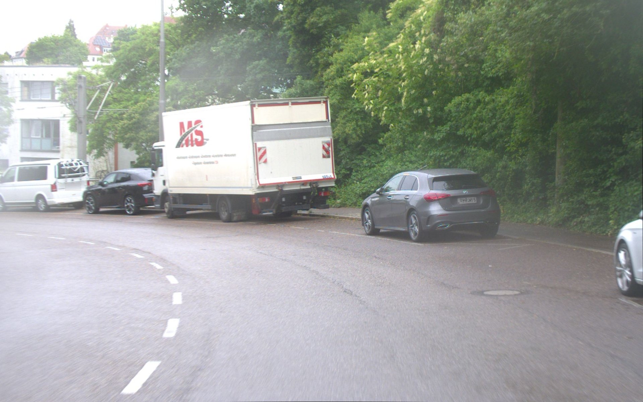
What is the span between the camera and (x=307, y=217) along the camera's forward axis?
106ft

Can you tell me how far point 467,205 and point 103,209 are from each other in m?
22.4

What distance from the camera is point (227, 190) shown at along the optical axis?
33355mm

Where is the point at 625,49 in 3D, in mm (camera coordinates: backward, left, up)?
(-21127, -5629, 2691)

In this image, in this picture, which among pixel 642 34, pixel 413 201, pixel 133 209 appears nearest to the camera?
pixel 642 34

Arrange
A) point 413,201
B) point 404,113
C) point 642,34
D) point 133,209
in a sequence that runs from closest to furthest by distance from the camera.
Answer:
point 642,34 → point 413,201 → point 404,113 → point 133,209

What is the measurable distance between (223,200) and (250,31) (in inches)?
1033

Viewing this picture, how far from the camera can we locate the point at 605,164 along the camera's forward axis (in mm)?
24431

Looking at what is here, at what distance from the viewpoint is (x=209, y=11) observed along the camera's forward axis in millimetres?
63388

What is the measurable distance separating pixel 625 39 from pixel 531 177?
24.8ft

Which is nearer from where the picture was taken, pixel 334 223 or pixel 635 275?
pixel 635 275

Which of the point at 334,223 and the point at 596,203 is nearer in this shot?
the point at 596,203

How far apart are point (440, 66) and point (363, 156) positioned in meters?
7.29

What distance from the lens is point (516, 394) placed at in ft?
26.0

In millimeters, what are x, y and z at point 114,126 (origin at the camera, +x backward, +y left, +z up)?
(-68525, 12260, 4170)

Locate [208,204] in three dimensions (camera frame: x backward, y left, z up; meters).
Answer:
(-34.65, 3.35, -0.22)

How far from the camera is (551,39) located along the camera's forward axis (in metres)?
21.6

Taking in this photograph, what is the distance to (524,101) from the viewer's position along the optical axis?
27654mm

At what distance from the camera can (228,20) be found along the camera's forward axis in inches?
2342

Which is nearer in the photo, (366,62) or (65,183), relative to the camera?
(366,62)

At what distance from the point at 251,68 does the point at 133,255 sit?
35544 mm

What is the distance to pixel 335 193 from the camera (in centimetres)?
3242

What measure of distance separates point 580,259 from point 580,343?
8037 millimetres
